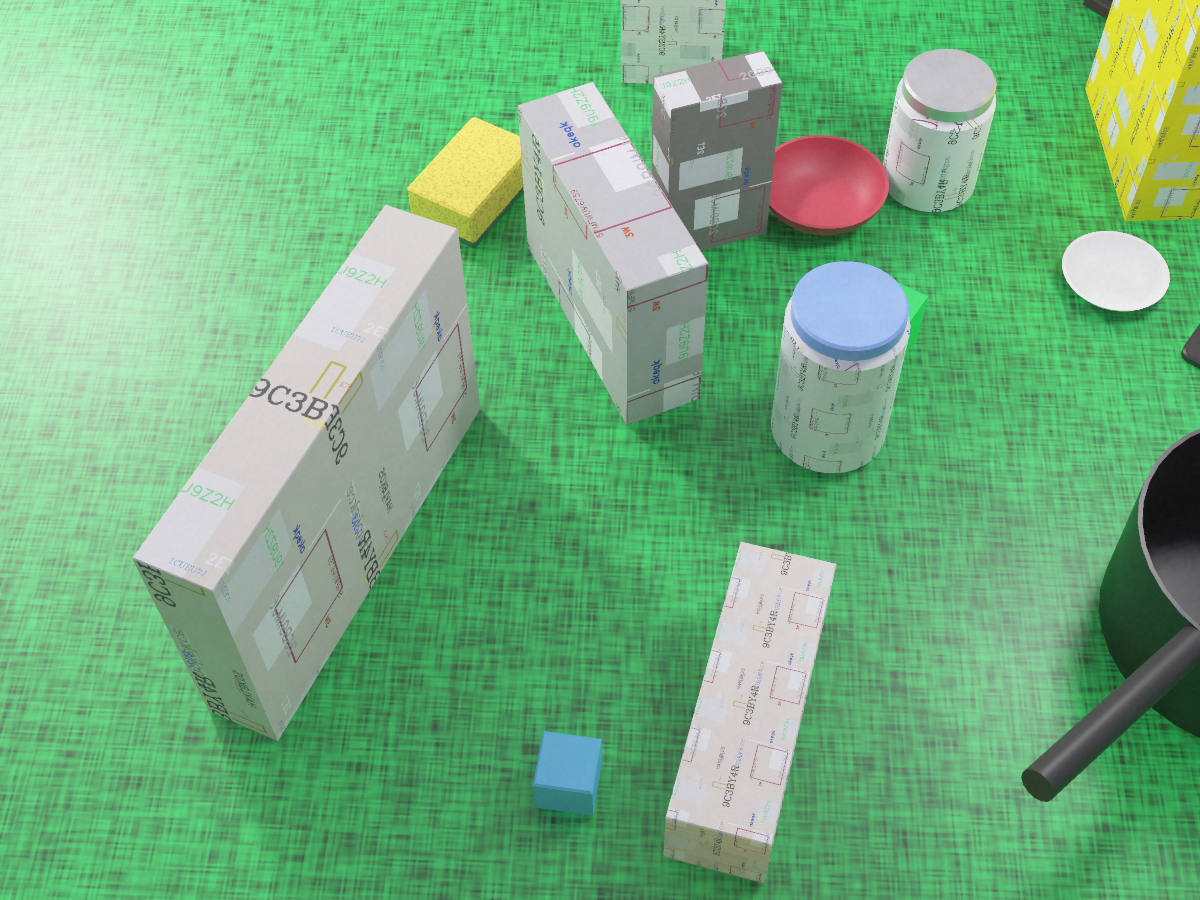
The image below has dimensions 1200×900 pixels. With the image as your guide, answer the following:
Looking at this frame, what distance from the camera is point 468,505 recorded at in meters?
1.179

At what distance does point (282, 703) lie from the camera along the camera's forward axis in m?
1.056

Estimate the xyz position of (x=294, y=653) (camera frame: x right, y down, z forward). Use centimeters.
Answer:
(-20.4, 13.6, 104.6)

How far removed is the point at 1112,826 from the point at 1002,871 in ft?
0.269

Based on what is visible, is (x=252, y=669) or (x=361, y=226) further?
(x=361, y=226)

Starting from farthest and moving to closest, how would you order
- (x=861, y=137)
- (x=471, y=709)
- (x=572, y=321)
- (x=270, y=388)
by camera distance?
(x=861, y=137)
(x=572, y=321)
(x=471, y=709)
(x=270, y=388)

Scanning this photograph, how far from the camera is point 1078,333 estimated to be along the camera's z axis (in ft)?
4.150

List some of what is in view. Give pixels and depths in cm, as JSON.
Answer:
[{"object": "box", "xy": [717, 145], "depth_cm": 122.4}]

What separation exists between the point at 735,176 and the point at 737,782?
0.512m

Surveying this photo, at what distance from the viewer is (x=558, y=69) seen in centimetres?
145.1

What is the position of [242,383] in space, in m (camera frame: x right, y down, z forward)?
(-0.284, -0.053, 1.247)

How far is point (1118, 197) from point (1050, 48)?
0.635 ft

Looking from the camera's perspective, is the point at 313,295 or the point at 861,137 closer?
the point at 313,295

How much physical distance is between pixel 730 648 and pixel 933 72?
52.9 centimetres

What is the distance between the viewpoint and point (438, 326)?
1.088 metres

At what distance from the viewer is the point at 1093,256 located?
1305mm

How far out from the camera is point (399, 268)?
1.040 metres

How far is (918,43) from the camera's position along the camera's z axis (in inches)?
57.65
